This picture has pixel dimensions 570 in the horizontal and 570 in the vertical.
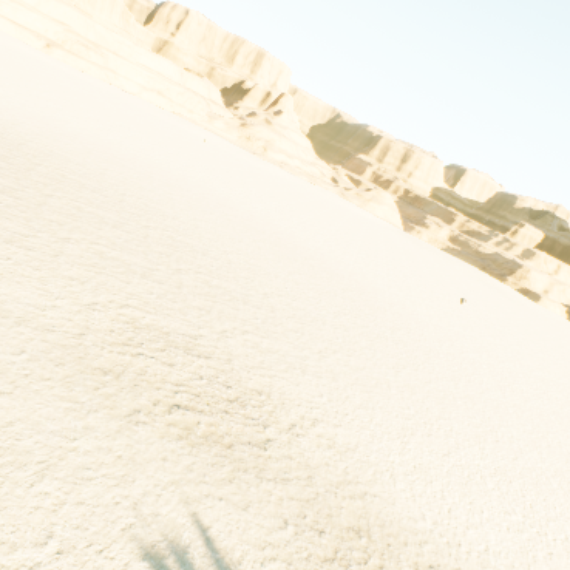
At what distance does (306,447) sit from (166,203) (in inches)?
658

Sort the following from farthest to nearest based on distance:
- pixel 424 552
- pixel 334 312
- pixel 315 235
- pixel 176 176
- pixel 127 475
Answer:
pixel 315 235, pixel 176 176, pixel 334 312, pixel 424 552, pixel 127 475

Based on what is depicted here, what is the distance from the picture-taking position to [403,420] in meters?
14.0

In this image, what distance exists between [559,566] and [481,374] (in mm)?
13083

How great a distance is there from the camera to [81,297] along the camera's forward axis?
10.9 m

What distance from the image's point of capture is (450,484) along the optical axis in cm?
1190

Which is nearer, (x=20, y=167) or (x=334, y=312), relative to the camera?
(x=20, y=167)

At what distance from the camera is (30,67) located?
49521 millimetres

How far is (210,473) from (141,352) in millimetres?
3312

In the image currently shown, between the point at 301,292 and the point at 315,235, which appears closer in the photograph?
the point at 301,292

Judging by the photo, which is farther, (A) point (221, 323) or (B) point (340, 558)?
(A) point (221, 323)

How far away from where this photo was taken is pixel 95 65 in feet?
256

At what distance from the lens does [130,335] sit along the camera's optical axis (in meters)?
10.4

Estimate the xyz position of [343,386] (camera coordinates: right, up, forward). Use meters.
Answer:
(1.57, -2.88, 13.99)

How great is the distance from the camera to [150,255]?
15790 mm

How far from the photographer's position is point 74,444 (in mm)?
6793

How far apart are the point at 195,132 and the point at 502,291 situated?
5213 cm

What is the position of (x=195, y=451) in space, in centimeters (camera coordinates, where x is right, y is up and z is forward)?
(-153, -282, 808)

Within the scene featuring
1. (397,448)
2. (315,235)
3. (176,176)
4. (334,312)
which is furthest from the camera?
(315,235)

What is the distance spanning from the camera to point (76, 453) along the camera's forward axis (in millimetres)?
6653

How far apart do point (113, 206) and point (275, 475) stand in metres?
13.7

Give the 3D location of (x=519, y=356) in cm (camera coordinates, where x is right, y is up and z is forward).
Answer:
(1489, -469, 3378)

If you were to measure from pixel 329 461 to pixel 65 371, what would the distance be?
5477 mm
